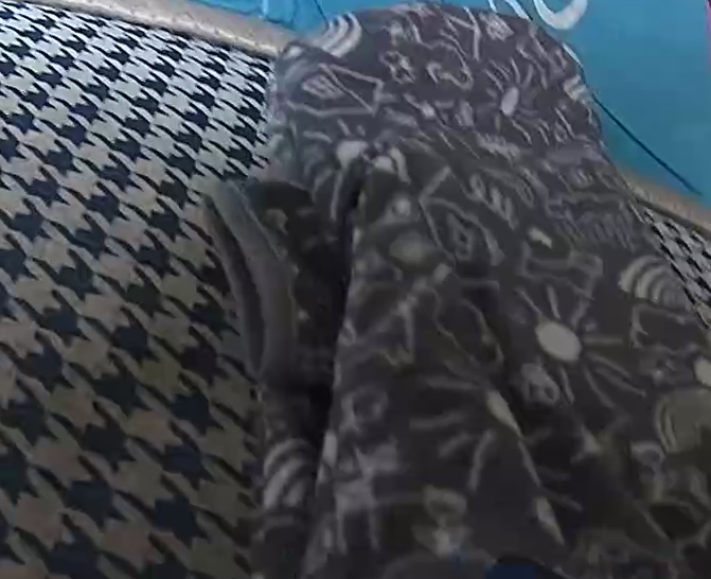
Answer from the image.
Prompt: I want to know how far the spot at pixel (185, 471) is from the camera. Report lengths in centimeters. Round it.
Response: 23 centimeters from the camera.

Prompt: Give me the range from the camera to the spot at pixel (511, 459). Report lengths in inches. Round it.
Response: Roughly 8 inches from the viewpoint.

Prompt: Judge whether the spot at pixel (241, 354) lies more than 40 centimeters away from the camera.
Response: no

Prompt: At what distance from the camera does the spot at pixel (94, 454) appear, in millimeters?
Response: The spot at pixel (94, 454) sits about 216 millimeters away.

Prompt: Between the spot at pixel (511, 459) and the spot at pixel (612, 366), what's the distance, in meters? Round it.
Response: About 0.08 meters apart.

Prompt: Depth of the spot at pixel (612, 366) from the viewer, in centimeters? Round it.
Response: Around 27 centimeters.

